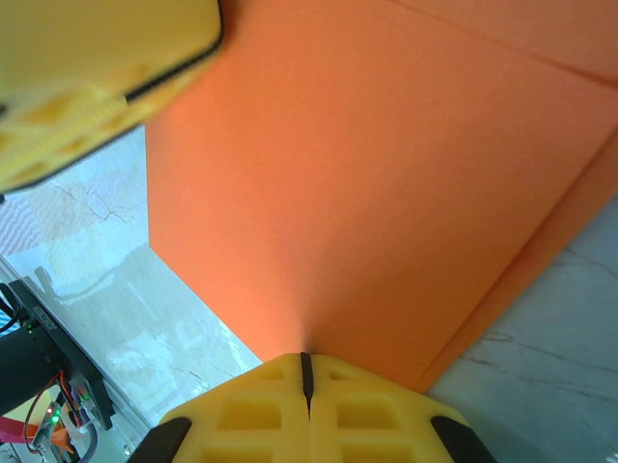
The distance from the camera to the spot at column 233, row 192 comes out to 3 inches.
The range from the camera to the spot at column 214, row 101 is 3 inches.
Measured in 3D, the distance from the spot at column 214, row 101 to the spot at column 447, row 160 is 2 inches.
